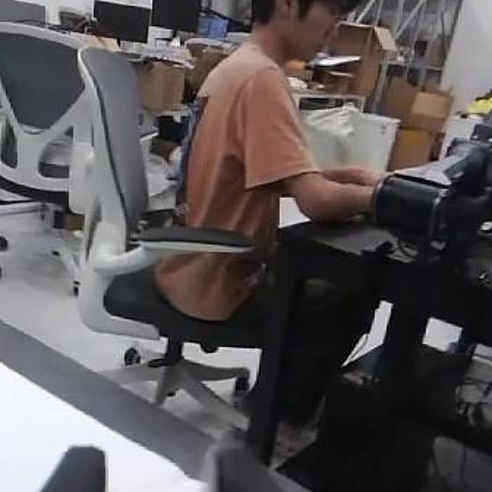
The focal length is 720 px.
> Determine whether the brown cardboard box at pixel (416,107) is narrower than 0.5 m. Answer yes or no.
yes
> Can u tell how long the brown cardboard box at pixel (416,107) is
Give it in metres.
about 0.49 m
